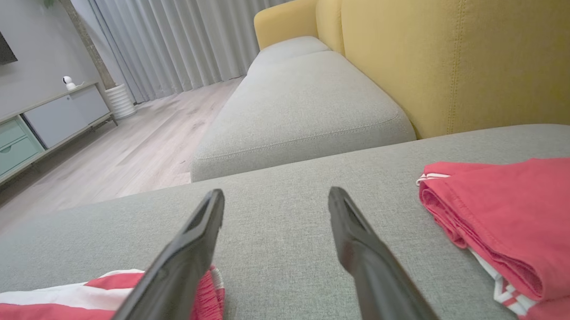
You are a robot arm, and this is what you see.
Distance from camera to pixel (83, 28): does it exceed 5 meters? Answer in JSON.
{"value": false}
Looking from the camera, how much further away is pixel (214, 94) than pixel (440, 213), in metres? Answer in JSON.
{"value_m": 2.78}
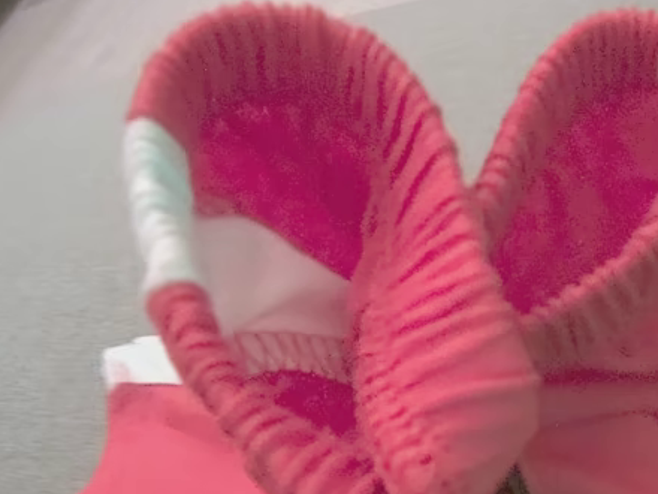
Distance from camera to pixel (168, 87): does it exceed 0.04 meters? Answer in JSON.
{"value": true}
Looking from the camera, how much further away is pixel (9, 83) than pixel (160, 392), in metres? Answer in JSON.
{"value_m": 1.69}
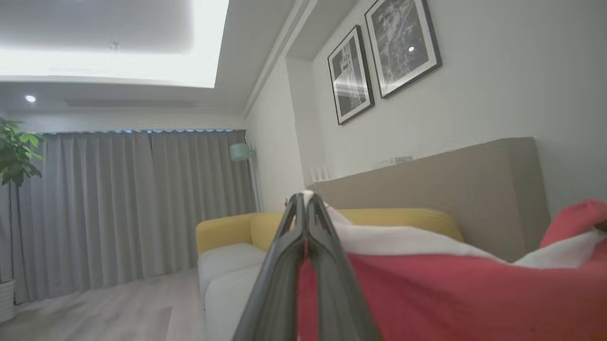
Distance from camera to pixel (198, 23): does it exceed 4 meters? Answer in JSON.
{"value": false}
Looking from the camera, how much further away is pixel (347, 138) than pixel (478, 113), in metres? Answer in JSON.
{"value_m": 0.89}
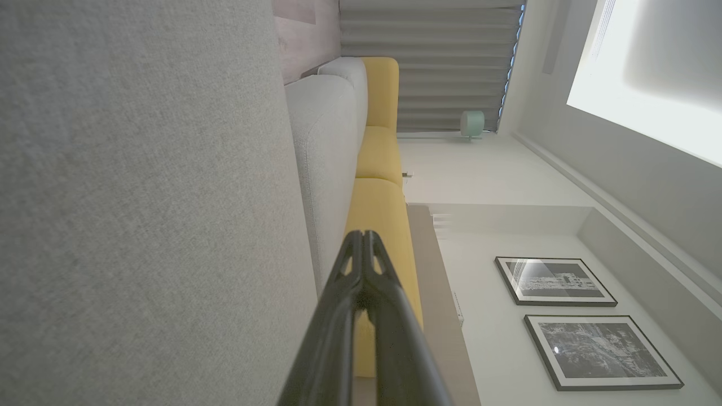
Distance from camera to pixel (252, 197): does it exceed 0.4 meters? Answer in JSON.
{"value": false}
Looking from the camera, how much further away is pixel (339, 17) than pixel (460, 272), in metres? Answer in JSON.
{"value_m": 1.22}
